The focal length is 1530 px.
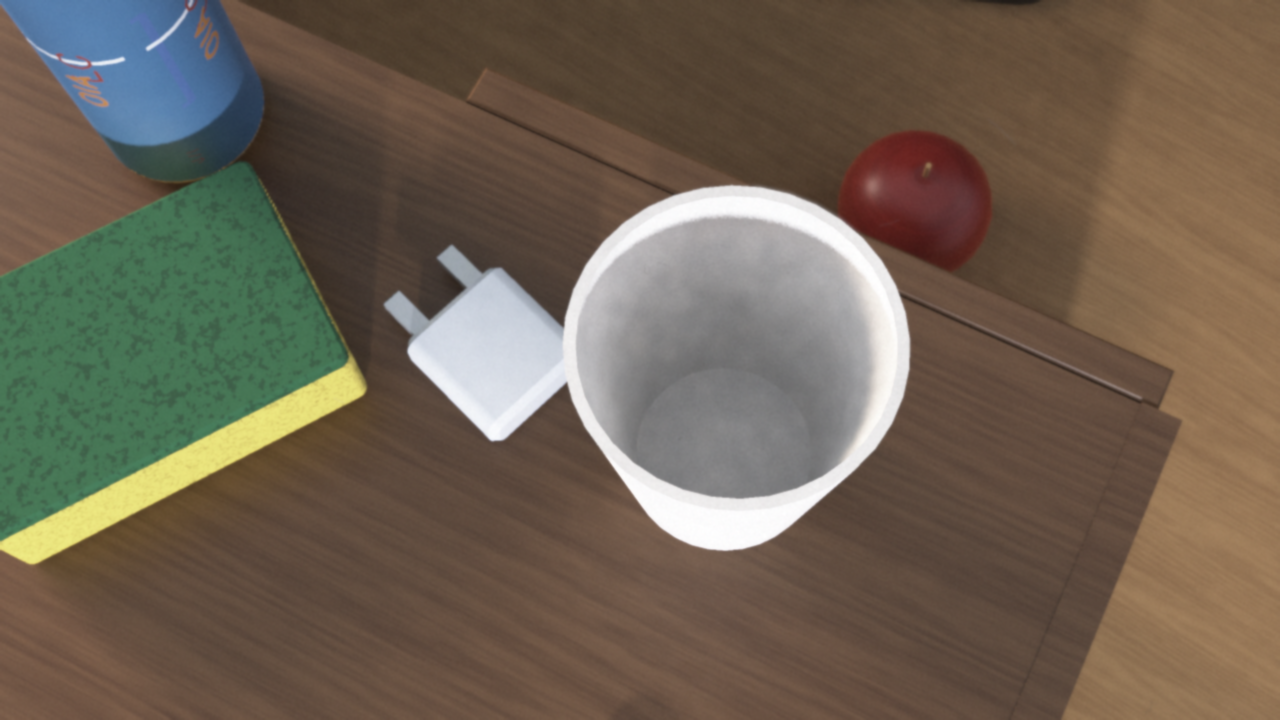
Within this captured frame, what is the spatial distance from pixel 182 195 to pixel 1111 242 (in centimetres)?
48.1

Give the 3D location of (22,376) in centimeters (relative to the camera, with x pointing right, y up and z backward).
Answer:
(-17.7, -0.5, -43.8)

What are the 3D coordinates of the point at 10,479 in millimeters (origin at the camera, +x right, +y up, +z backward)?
(-176, -34, -428)

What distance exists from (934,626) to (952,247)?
30.0 centimetres

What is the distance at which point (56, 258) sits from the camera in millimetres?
450

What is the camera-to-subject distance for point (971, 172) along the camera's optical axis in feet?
2.33

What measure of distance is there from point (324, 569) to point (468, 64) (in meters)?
0.41

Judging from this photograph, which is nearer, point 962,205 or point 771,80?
point 962,205

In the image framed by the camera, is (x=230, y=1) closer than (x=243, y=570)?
No

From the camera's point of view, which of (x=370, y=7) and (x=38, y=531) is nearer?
(x=38, y=531)

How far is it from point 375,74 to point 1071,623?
0.28m

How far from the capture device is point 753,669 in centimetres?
44.0

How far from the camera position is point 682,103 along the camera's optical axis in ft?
2.60

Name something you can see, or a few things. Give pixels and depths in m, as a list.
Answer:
- cup (735, 359): 0.460 m

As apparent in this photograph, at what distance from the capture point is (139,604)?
1.476ft

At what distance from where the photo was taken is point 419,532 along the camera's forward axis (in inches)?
17.93

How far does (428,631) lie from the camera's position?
0.45 meters

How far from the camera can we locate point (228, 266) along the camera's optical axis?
448mm
